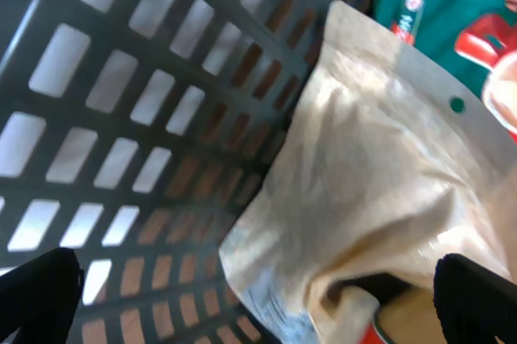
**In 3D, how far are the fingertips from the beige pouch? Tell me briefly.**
Around 11.9 cm, I'd say.

